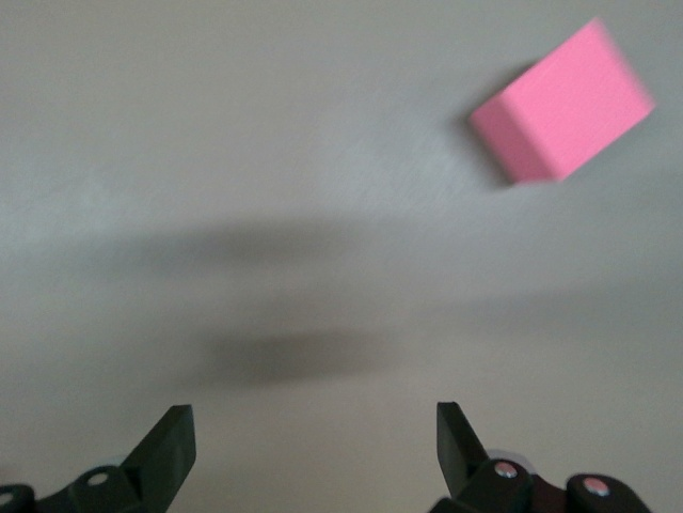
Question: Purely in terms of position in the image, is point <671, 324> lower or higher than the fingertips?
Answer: higher

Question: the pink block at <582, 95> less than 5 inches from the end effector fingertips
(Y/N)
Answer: N

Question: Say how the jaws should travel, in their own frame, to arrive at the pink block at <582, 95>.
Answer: right 5.6 inches, up 5.5 inches and forward 3.0 inches

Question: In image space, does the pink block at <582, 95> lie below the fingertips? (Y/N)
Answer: N

